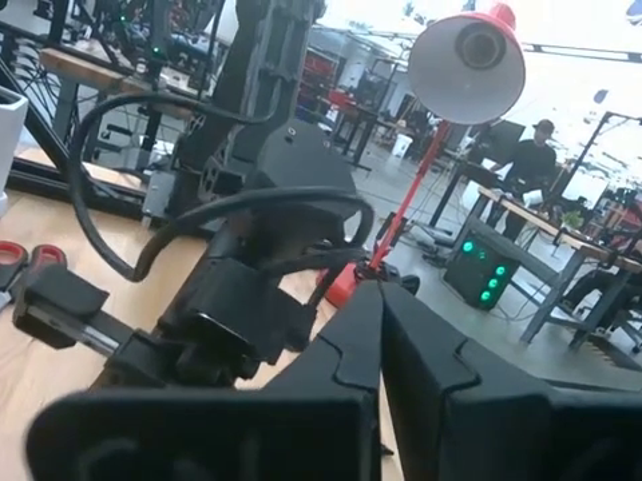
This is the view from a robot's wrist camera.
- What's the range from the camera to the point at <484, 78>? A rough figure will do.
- 48 cm.
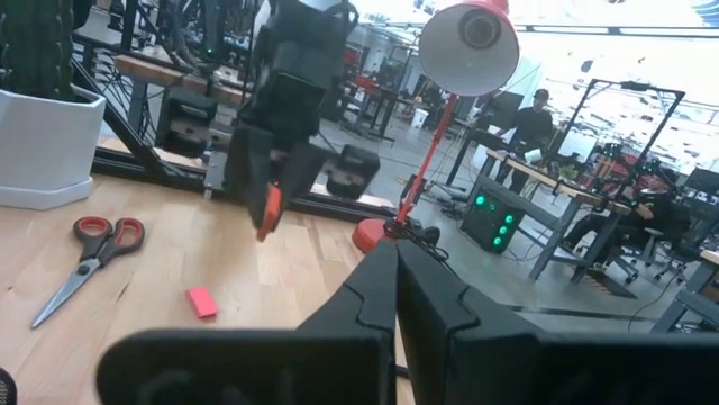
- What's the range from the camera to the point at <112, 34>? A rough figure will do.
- 175 cm.
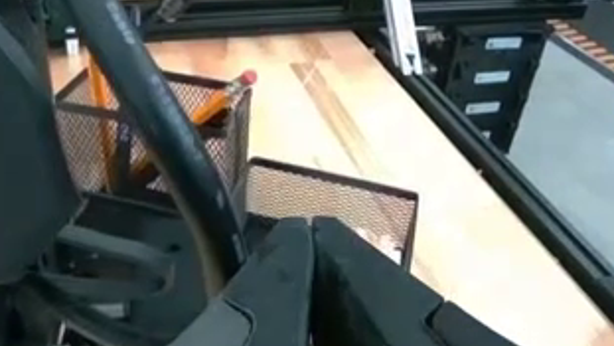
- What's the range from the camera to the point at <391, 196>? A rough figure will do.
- 39 cm.
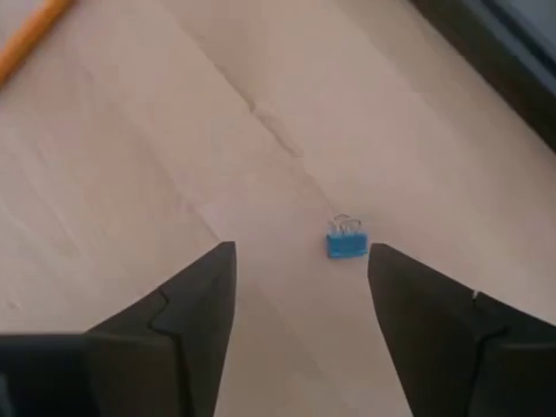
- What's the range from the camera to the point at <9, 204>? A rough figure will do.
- 15 cm.
